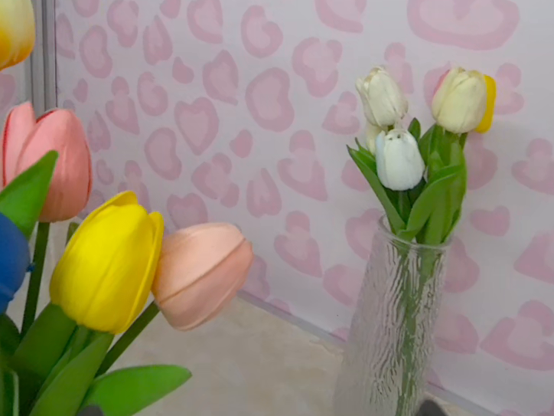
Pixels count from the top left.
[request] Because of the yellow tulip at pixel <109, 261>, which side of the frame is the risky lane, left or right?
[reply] Left
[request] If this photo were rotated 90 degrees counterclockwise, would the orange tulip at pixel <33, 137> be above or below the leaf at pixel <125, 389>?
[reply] Below
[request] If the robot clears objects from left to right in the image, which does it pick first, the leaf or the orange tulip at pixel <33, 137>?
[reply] The orange tulip
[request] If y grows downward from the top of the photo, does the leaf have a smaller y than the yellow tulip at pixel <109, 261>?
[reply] No
